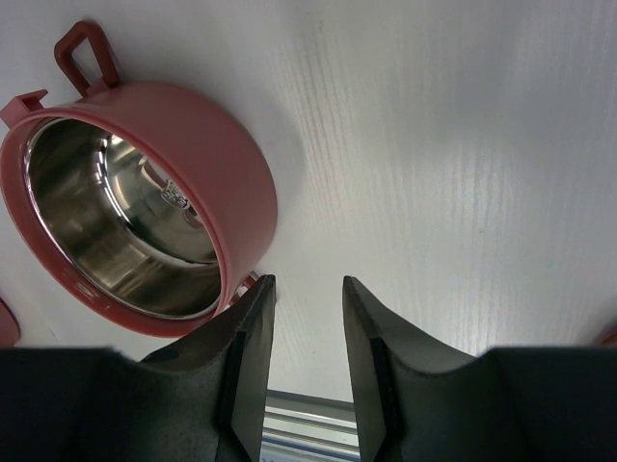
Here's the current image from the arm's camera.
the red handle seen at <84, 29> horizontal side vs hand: left
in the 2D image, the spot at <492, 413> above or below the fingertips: below
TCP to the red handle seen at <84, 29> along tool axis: 14.6 cm
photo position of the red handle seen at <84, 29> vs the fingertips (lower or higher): higher
